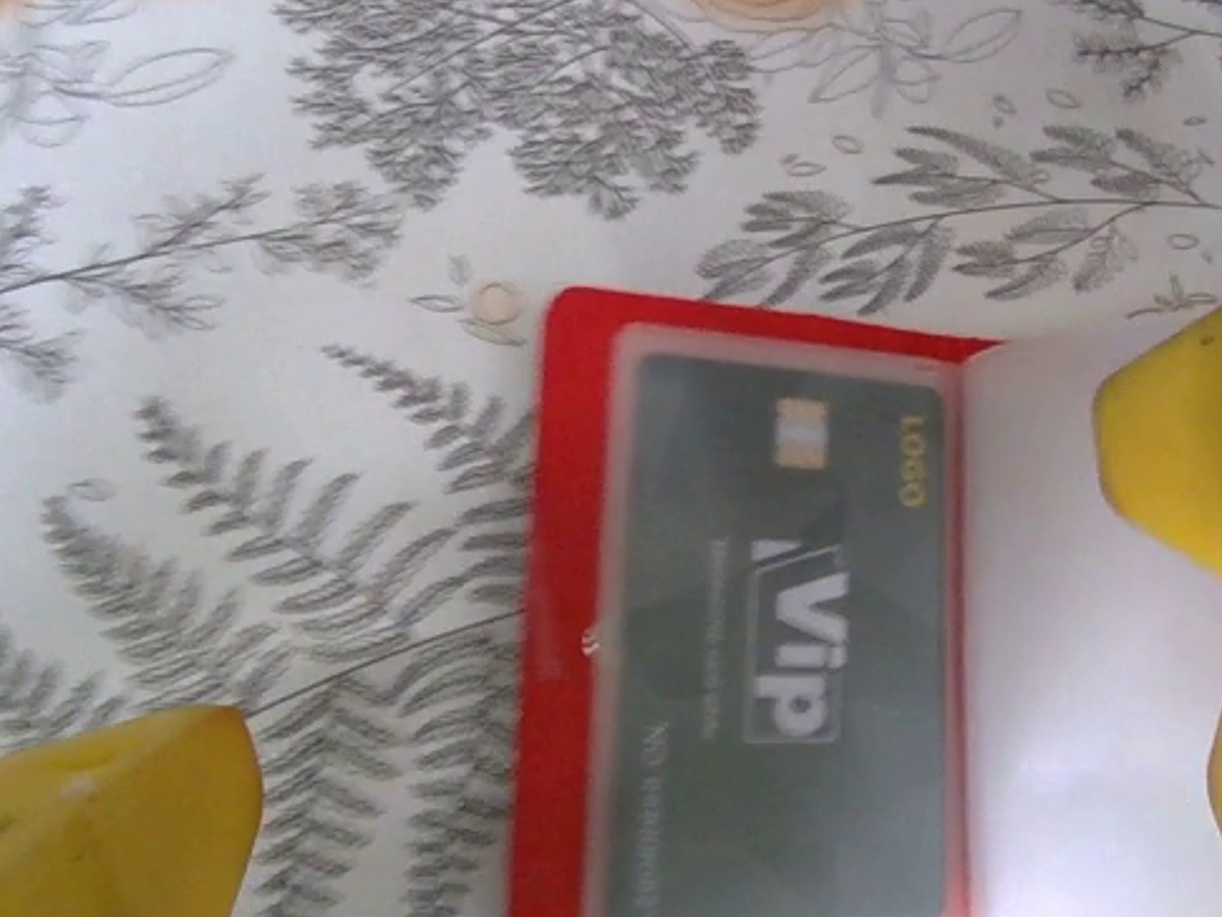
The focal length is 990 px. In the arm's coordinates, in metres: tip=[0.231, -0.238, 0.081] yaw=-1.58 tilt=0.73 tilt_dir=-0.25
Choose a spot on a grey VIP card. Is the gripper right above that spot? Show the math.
Grey VIP card: pixel (772, 663)
Going straight down, the gripper lands at: (654, 710)
Gap right in the image ~ 0.018 m
Gap up in the image ~ 0.006 m
Image right, in the arm's axes = (cos(yaw), sin(yaw)) = (cos(-1.58), sin(-1.58)) = (-0.009, -1.000)
Image up, in the arm's axes = (-sin(yaw), cos(yaw)) = (1.000, -0.009)
Move = gap right * image right + gap up * image up = 0.018 * (-0.009, -1.000) + 0.006 * (1.000, -0.009) = (0.006, -0.018) m
New position = tip + move = (0.231, -0.238) + (0.006, -0.018) = (0.237, -0.256) m
Distance to move = sqrt(0.006**2 + (-0.018)**2) = 0.019 m
Lined up (within 0.02 m)? 0.019 < 0.02, so yes
